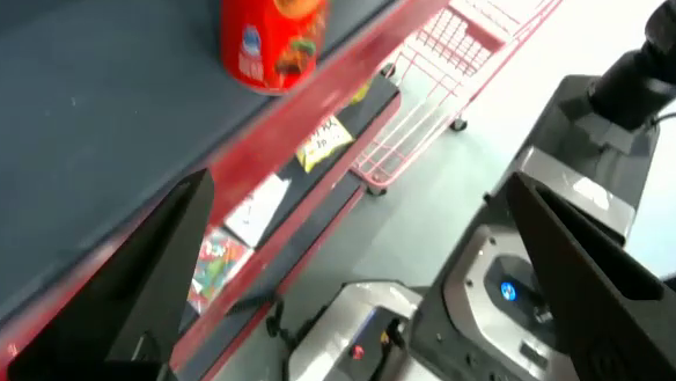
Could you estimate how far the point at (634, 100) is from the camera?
47.6 centimetres, roughly.

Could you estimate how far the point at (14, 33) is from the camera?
22.3 centimetres, roughly.

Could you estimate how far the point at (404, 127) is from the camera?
154.4 centimetres, roughly.

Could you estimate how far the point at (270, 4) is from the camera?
20.2 centimetres, roughly.

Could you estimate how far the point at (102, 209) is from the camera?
18.9 centimetres, roughly.

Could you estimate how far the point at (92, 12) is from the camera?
24.4 centimetres, roughly.

